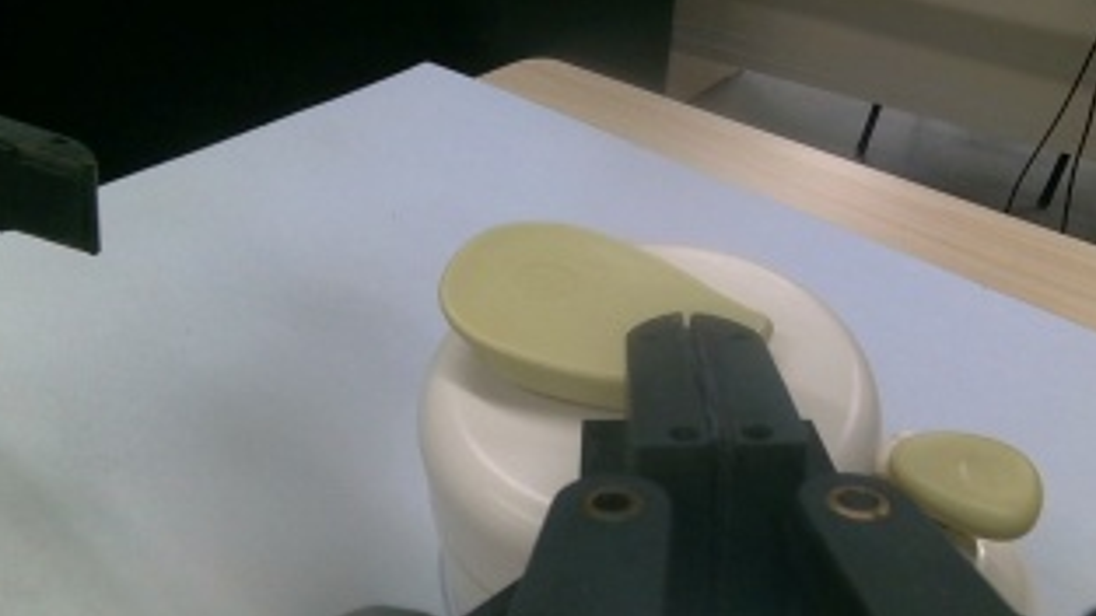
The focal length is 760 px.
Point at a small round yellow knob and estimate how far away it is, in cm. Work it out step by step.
Location: (968, 481)
Edge pixels: (923, 433), (1027, 531)
Span in the image = √((1027 - 923)² + (531 - 433)²) = 143 px
True span ≈ 2.0 cm
Distance = focal length × true span / span in the image = 760 × 2.0 / 143 = 10.6 cm
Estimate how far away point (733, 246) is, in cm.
35.4
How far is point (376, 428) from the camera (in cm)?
27.2
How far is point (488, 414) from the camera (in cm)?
11.8
